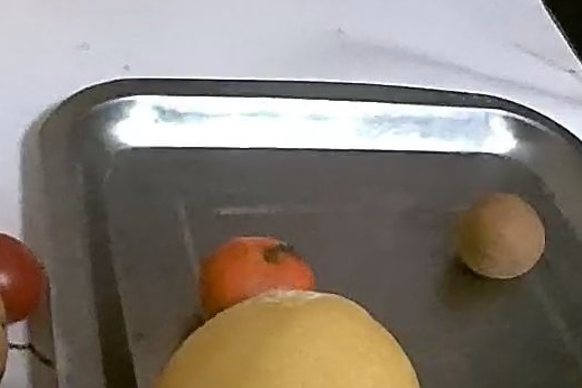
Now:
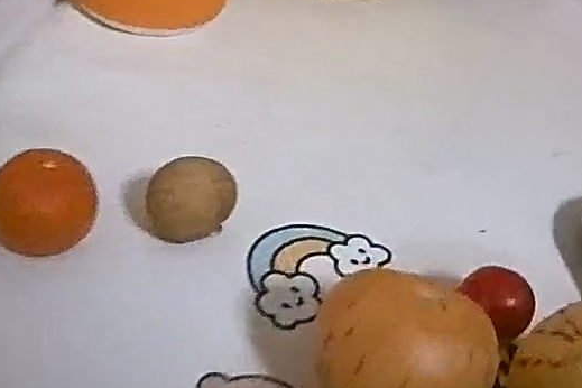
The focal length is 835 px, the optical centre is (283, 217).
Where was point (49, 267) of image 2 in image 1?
out of view
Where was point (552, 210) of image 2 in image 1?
[41, 109]
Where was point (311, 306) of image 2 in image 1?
out of view
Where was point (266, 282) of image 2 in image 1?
out of view
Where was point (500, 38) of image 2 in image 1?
out of view
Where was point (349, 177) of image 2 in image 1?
out of view
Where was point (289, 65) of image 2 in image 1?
out of view
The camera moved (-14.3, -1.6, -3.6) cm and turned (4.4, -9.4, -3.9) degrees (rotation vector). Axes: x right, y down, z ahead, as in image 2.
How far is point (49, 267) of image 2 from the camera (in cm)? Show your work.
Same point in image 1: out of view, so can't triangulate
Estimated depth ≈ 23.5 cm
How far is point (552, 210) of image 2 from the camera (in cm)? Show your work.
Same point in image 1: (41, 109)
Lens distortion: too large to triangulate
Estimated depth ≈ 32.4 cm
